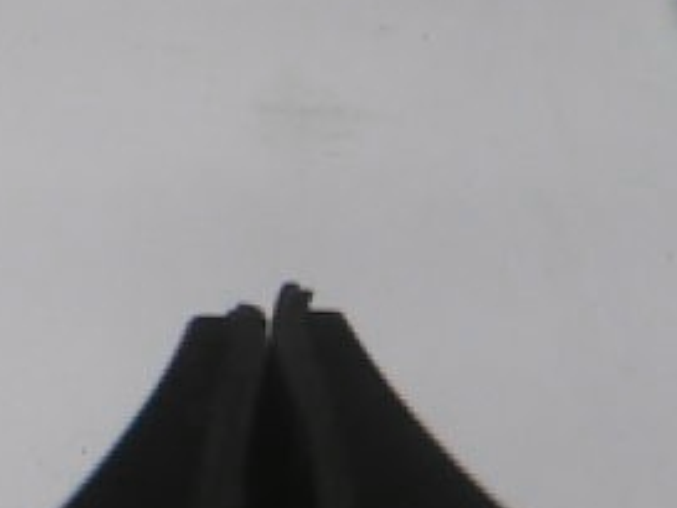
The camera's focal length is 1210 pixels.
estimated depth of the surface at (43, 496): 34.6 cm
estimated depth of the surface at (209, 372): 11.0 cm
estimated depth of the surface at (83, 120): 43.0 cm
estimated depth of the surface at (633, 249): 41.0 cm
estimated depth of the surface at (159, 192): 41.4 cm
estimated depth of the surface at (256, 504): 10.0 cm
